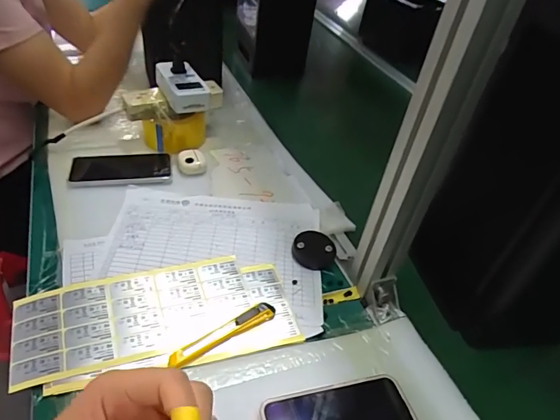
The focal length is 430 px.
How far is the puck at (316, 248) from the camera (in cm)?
60.3
